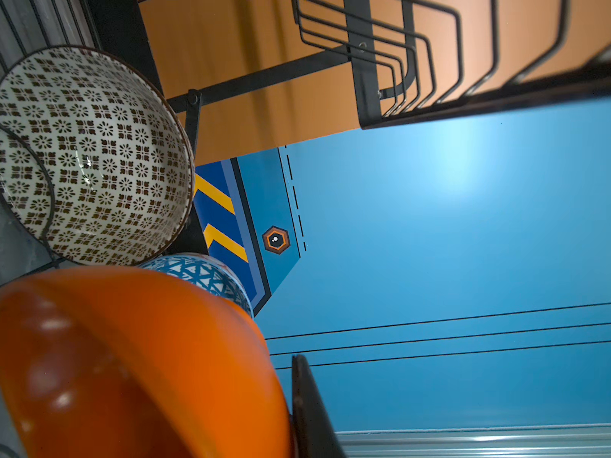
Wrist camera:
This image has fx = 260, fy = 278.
[request] closest to cam between point [443, 186] and point [188, 179]?
[reply] point [188, 179]
[request] How far does point [115, 74] lie from the point of view of this shot? Give it in centimetres.
[reply] 13.0
[request] the depth at point [400, 230]? Give it in centimetres.
[reply] 41.3
[request] Give the depth of point [14, 368] relative to the camera. Give it in centimetres.
[reply] 7.7
[request] what's the real distance point [407, 171] to point [115, 74]
Give it in centimetres.
[reply] 35.3
[request] Which has more distance from the camera: point [407, 171] or point [8, 384]?
[reply] point [407, 171]
